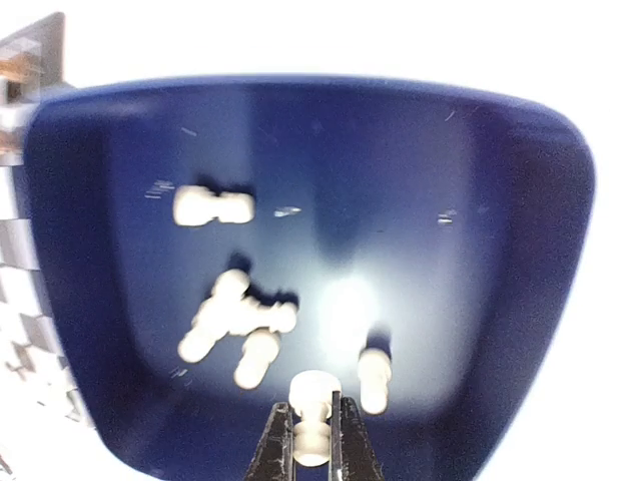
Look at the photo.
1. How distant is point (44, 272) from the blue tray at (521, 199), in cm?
Roughly 19.2 centimeters
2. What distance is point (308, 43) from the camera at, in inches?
Roughly 4.7 inches
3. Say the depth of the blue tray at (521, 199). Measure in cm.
Roughly 11.9 centimeters
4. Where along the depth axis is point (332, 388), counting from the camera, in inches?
Roughly 4.1 inches
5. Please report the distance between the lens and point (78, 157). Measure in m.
Roughly 0.122 meters
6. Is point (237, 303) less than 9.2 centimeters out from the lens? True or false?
False
